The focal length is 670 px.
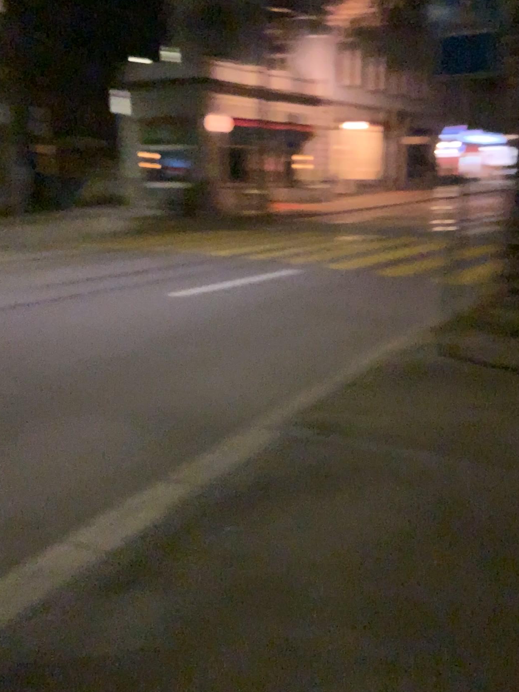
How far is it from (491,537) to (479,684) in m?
0.93

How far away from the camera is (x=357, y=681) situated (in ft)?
6.96

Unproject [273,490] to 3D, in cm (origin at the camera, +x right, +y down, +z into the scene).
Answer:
(7, 75, 347)

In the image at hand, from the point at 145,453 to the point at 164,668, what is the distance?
2061 millimetres

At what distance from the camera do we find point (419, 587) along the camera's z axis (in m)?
2.58

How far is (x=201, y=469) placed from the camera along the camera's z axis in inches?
152

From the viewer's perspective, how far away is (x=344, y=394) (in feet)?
16.0

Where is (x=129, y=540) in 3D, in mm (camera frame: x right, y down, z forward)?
(-584, 879, 3018)

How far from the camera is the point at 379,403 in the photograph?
15.3 ft

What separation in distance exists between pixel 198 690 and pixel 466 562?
4.05ft

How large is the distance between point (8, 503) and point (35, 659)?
1.43m

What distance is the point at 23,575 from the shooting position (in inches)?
111

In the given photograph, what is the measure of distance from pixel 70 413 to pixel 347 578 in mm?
2828

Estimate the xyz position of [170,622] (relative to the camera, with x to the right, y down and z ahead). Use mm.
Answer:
(-326, 1011, 2451)

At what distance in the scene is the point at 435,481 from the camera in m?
3.49

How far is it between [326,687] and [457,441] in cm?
219

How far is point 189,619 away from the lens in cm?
246

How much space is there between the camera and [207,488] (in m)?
3.57
